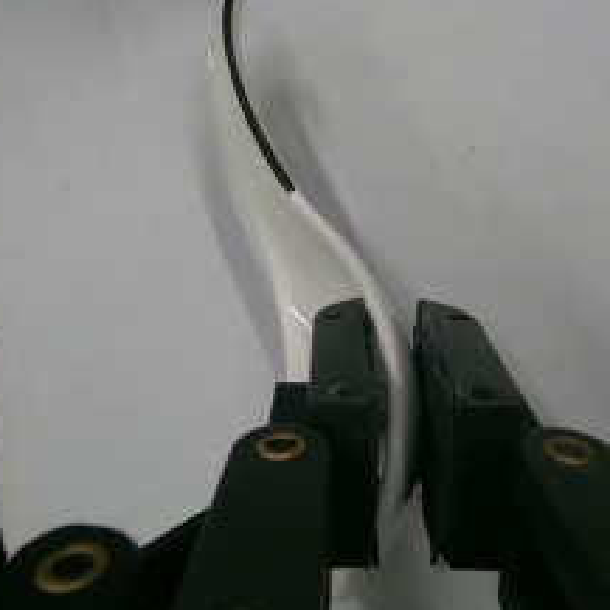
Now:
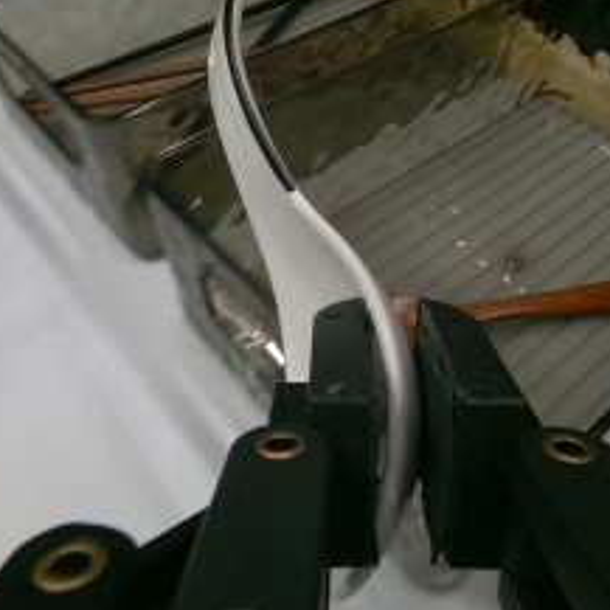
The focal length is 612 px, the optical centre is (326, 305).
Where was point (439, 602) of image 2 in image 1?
out of view
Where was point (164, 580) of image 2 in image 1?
on the gripper
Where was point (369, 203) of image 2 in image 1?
out of view
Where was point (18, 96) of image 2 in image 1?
out of view
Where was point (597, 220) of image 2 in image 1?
out of view
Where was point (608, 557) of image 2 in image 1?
on the gripper
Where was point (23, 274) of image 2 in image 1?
out of view
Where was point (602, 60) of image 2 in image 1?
out of view
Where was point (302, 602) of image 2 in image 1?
on the gripper
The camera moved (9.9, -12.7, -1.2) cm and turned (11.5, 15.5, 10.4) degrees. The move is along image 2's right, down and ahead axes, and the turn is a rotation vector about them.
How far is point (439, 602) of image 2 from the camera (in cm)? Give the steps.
Match in image 1: out of view, so can't triangulate
Estimated depth ≈ 19.0 cm
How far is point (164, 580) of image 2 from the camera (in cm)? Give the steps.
Match in image 1: it moves with the camera, so can't triangulate
Estimated depth ≈ 6.2 cm
